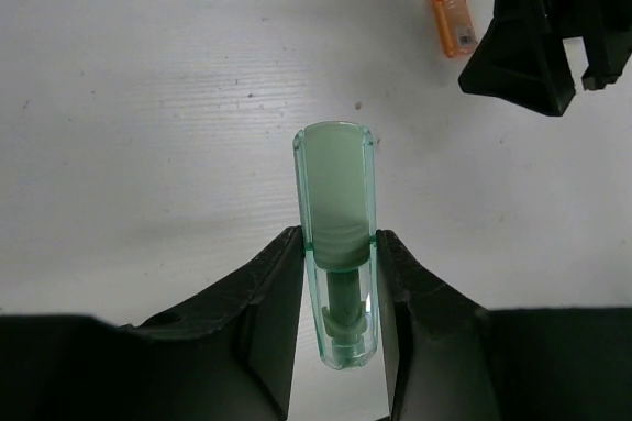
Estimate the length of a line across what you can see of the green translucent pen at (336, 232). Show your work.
Physical size ≈ 8.5 cm
Endpoints: (332, 122), (341, 368)
Size in the image = sqrt((341 - 332)^2 + (368 - 122)^2) = 246 px
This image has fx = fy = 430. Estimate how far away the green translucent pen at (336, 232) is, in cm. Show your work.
Depth = focal length * physical size / size in the image = 430 * 8.5 / 246 = 14.9 cm
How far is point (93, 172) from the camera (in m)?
0.220
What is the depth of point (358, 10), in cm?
29.1
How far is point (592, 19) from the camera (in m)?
0.196
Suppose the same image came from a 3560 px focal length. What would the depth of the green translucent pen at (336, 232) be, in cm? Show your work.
Depth = focal length * physical size / size in the image = 3560 * 8.5 / 246 = 123.0 cm
